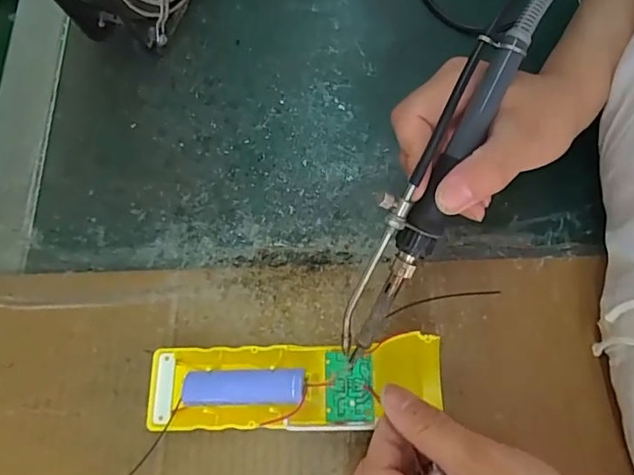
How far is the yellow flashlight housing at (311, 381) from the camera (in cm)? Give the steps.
Edges: (147, 396), (440, 378)
Actual size ≈ 15.9 cm
Size in the image = √((440 − 147)² + (396 − 378)²) = 294 px
Focal length ≈ 490 px
Distance = focal length × actual size / size in the image = 490 × 15.9 / 294 = 26.5 cm
